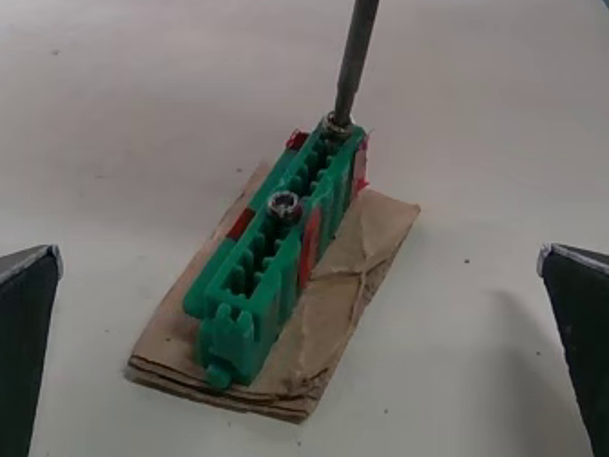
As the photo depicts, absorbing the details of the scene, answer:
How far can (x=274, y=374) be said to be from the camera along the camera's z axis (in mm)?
97

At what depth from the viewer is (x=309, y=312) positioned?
0.104 m

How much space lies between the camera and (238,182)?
0.131 m

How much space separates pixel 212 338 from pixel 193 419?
0.039 ft

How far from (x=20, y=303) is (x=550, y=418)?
7.2 cm

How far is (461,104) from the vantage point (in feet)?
0.504

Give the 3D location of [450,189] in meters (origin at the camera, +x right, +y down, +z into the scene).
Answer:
(0.026, -0.007, 0.133)

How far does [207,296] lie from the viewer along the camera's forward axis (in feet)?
0.307

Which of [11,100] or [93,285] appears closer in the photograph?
[93,285]

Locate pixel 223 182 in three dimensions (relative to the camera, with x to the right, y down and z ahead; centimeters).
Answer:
(-1.5, -0.8, 13.0)

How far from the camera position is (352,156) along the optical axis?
0.385 ft

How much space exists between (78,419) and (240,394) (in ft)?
0.071

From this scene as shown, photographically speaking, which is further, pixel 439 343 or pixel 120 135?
pixel 120 135

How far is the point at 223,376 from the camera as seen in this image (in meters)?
0.095

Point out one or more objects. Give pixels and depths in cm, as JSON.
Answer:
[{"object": "cardboard scrap", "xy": [354, 281], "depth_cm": 11.2}]

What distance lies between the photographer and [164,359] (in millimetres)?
98

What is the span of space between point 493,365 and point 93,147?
8.1 cm
